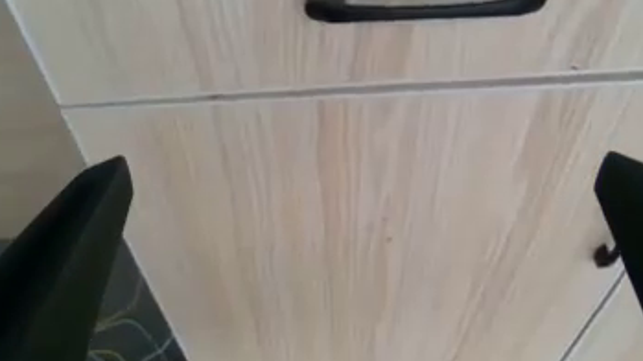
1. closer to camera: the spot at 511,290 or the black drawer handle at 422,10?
Closer: the black drawer handle at 422,10
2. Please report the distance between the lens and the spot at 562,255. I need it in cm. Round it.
Roughly 50 cm.
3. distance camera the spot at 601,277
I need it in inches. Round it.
The spot at 601,277 sits about 21 in away.
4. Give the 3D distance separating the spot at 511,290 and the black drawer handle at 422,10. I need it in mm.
That's roughly 314 mm.
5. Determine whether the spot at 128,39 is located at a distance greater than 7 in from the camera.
yes
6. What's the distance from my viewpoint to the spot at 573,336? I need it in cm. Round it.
63 cm from the camera.
